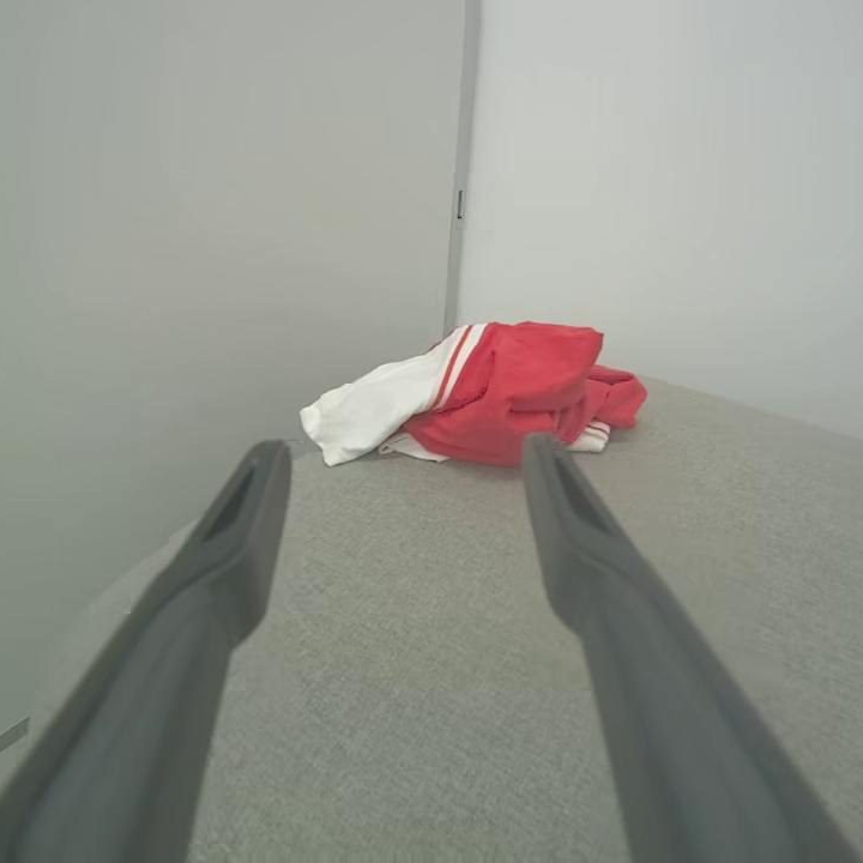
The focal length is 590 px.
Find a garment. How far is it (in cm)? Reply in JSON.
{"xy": [510, 381], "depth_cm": 35.1}
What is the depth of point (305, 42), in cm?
52.5
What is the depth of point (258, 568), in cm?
8.4
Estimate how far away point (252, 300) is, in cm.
57.2
